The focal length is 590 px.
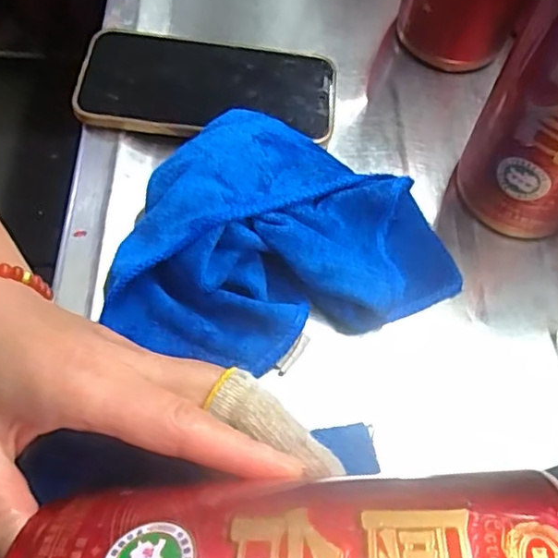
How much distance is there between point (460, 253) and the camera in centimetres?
34.8

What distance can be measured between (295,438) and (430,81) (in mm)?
298

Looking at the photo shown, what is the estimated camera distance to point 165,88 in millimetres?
371

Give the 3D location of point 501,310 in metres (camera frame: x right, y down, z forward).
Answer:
(0.126, 0.018, 0.334)

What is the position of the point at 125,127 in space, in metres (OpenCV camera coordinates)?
(-0.094, -0.092, 0.359)

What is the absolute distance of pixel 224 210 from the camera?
11.71 inches

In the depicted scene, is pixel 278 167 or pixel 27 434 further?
pixel 278 167

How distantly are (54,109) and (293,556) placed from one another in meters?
1.225

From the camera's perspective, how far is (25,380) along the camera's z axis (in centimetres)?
20.2

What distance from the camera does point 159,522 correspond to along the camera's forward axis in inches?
6.89

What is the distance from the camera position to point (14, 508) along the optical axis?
7.77 inches

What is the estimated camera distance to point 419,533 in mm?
154

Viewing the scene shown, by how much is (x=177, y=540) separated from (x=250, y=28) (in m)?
0.349

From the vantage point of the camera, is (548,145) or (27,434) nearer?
(27,434)

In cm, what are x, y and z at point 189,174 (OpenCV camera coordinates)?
(-4.7, -5.5, 31.0)

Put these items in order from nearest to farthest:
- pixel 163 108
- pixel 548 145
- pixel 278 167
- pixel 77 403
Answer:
pixel 77 403, pixel 548 145, pixel 278 167, pixel 163 108

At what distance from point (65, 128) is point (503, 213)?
3.619ft

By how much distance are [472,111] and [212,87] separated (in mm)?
172

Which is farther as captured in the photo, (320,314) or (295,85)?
(295,85)

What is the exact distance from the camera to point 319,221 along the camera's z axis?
0.319 meters

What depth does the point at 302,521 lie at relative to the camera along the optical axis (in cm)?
16.3

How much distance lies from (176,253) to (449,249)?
0.521 feet

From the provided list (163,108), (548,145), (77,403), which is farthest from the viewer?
(163,108)
